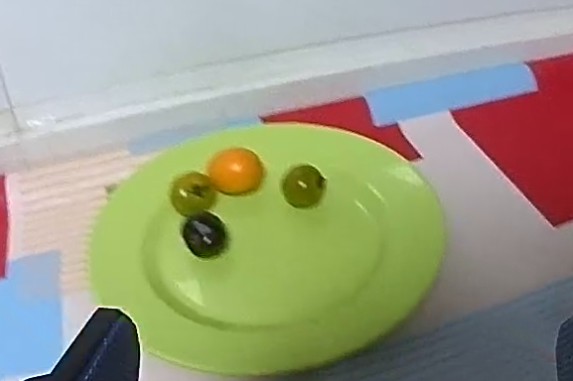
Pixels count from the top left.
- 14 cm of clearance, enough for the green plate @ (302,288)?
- no
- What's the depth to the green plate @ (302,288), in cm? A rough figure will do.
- I'd estimate 35 cm.
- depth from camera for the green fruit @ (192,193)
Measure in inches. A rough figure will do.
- Roughly 15 in.
